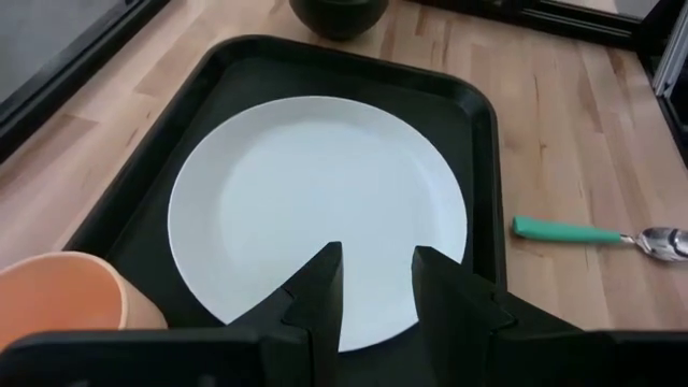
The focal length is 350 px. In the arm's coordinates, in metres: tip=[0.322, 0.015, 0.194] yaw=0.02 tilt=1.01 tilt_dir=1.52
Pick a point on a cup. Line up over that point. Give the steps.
Cup: pixel (59, 296)
Where the gripper would land: (331, 377)
Offset right in the picture ≈ -0.172 m
Offset up in the picture ≈ 0.027 m
Picture right, in the arm's axes = (cos(yaw), sin(yaw)) = (cos(0.02), sin(0.02)) = (1.000, 0.020)
Picture up, in the arm's axes = (-sin(yaw), cos(yaw)) = (-0.020, 1.000)
Move = offset right × picture right + offset up × picture up = -0.172 × (1.000, 0.020) + 0.027 × (-0.020, 1.000) = (-0.173, 0.024) m
New position = tip + move = (0.322, 0.015) + (-0.173, 0.024) = (0.149, 0.039) m
Distance to move = √((-0.173)² + 0.024²) = 0.175 m
Lined up already (within 0.02 m)? 0.175 ≥ 0.02, so no
